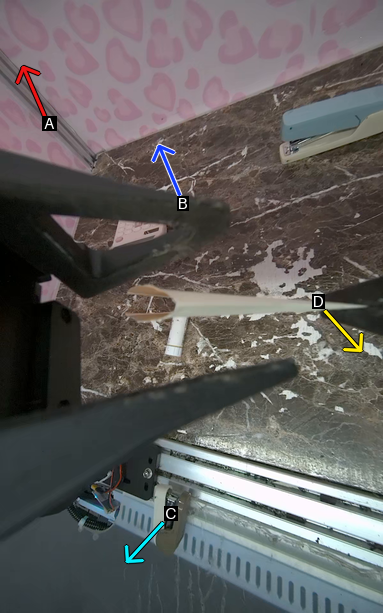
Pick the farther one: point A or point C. point A
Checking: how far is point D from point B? approximately 61.6 cm
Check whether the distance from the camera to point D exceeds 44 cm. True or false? false
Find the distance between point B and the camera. approximately 55.3 cm
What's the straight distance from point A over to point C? approximately 99.6 cm
